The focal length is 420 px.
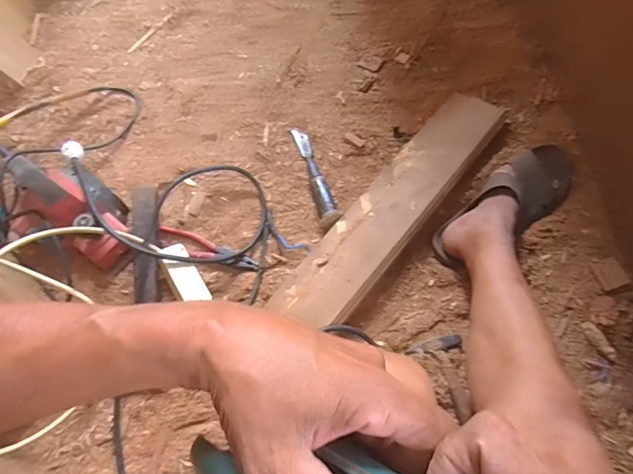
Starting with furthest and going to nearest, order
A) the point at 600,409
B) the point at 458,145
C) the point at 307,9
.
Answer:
the point at 307,9 → the point at 458,145 → the point at 600,409

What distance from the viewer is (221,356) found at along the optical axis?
20.2 centimetres

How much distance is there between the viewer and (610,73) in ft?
2.43

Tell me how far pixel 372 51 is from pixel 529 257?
572 millimetres

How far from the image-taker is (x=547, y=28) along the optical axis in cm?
84.5

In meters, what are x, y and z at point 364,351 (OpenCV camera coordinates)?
(0.026, 0.062, 0.227)

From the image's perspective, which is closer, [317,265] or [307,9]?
[317,265]

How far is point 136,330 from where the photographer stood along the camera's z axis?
0.21 meters

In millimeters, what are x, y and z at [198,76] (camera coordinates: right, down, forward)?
(-268, -364, 943)

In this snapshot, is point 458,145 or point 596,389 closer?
point 596,389

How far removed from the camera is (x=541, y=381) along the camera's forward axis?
43.4 centimetres

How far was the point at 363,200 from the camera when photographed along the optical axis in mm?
742

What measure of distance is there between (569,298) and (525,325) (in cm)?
24.4

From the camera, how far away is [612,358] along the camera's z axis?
2.108 ft

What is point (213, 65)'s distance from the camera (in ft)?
3.14

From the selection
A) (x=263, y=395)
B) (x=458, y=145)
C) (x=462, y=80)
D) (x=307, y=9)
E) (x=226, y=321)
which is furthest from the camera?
(x=307, y=9)

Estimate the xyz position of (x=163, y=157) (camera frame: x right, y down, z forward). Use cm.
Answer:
(-31.2, -16.2, 84.9)

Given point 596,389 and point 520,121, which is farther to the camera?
point 520,121

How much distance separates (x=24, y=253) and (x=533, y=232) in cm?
91.3

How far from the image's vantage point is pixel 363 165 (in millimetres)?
836

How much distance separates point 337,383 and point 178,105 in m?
0.85

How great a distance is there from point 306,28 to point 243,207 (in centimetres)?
53.0

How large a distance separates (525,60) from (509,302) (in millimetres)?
565
